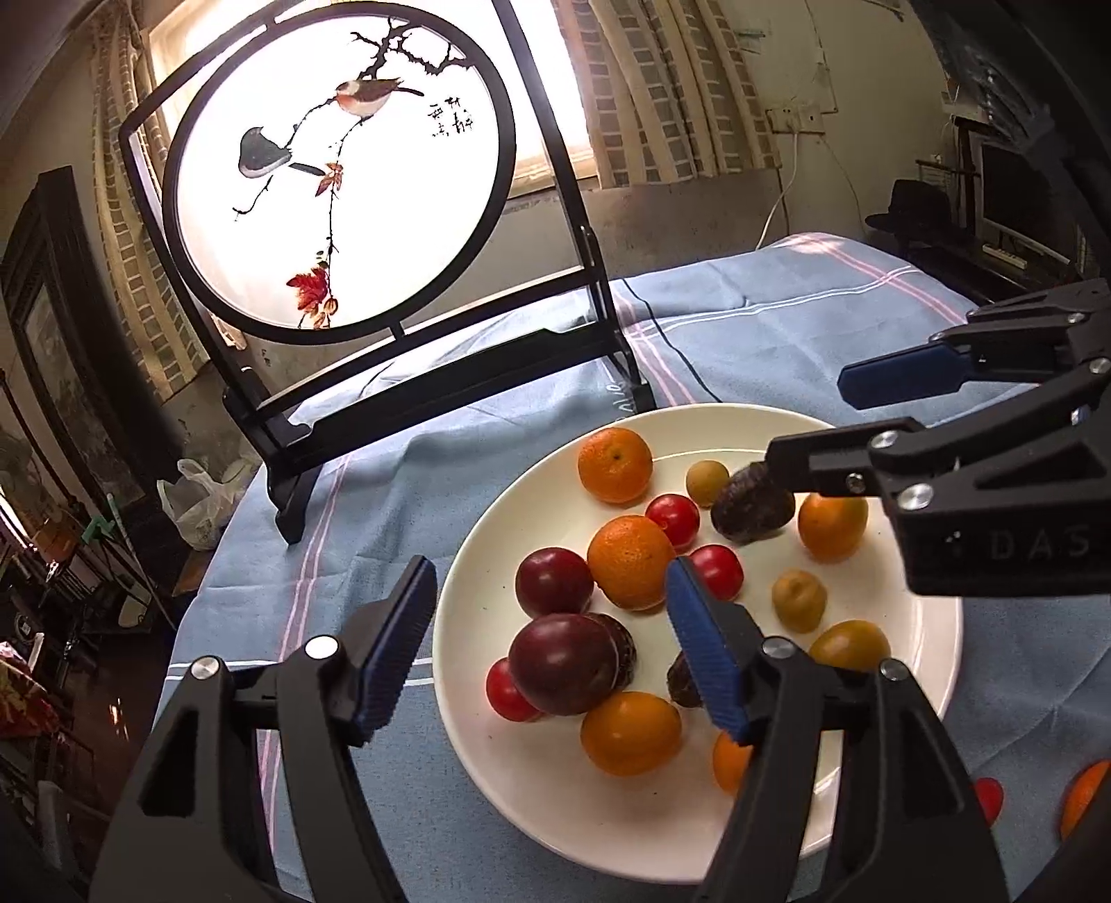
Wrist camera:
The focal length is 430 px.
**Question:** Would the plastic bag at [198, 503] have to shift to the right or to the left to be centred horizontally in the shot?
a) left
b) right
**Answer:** b)

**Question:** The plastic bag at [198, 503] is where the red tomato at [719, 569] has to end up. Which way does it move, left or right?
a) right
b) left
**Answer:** b)

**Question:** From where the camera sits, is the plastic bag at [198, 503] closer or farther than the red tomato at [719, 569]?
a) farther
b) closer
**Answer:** a)

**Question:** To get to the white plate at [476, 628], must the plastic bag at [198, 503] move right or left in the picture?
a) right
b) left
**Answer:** a)

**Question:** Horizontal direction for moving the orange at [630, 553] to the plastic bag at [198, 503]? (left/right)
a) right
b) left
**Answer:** b)

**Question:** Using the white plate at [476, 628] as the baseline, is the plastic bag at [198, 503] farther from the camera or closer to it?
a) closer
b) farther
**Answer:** b)

